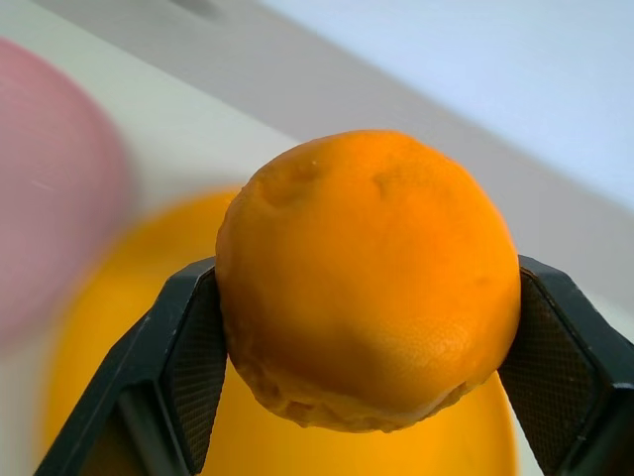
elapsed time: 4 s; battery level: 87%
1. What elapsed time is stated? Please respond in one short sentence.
The stated elapsed time is 4 s.
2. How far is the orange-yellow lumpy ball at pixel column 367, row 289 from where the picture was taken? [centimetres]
It's about 6.4 centimeters away.
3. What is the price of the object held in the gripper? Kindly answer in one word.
Unknown
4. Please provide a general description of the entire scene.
A gripper with two dark jaws is holding a rounded, orange, slightly lumpy object. Behind it, out of focus, are a yellow-orange round item and a pink round item on a pale surface.
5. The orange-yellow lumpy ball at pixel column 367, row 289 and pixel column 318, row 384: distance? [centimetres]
Around 1.8 centimeters, point to point.
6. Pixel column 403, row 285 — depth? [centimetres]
Depth: 6.4 centimeters.
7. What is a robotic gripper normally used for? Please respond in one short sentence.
It is normally used for grasping and holding objects.
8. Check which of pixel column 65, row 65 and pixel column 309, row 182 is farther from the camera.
I think pixel column 65, row 65.
